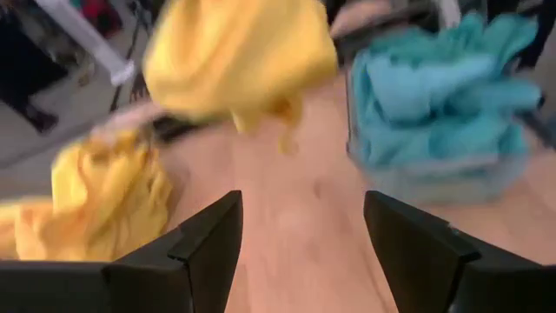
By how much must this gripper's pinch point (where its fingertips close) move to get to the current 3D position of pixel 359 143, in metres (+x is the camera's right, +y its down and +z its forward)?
(0.070, -0.034, 0.174)

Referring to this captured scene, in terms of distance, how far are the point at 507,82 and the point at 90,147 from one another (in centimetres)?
49.3

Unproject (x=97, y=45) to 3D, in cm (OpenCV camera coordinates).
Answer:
(-182.6, -113.6, 278.8)

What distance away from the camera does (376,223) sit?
97 millimetres

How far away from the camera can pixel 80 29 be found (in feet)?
8.697

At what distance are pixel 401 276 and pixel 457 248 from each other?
0.024 metres

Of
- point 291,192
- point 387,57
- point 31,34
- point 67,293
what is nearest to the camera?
point 67,293

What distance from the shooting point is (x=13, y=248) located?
0.333 m

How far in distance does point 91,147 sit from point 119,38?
4.079 meters

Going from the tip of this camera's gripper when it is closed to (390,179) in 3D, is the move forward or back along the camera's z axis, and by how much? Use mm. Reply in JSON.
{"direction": "forward", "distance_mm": 152}

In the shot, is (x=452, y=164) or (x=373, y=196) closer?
(x=373, y=196)

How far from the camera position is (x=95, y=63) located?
11.627 ft

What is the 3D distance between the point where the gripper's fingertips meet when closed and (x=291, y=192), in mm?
281

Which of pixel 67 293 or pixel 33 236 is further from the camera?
pixel 33 236

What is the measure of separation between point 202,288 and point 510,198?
339 millimetres

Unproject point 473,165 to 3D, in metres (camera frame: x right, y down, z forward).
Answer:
(0.154, 0.005, 0.221)

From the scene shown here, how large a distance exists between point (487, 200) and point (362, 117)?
0.504 feet

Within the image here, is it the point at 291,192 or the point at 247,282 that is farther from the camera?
the point at 291,192

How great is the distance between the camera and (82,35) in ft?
8.820

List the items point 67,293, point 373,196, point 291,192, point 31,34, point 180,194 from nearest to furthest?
point 67,293
point 373,196
point 291,192
point 180,194
point 31,34

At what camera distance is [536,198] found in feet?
0.918

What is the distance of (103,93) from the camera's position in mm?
2942

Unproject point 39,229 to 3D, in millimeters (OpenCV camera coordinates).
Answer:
(-276, 81, 319)

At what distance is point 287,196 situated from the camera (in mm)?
387

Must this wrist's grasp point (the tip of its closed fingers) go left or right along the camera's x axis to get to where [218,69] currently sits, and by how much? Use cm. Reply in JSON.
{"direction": "left", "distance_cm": 4.0}

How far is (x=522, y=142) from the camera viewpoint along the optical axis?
0.238 metres

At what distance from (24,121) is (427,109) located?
435.7 centimetres
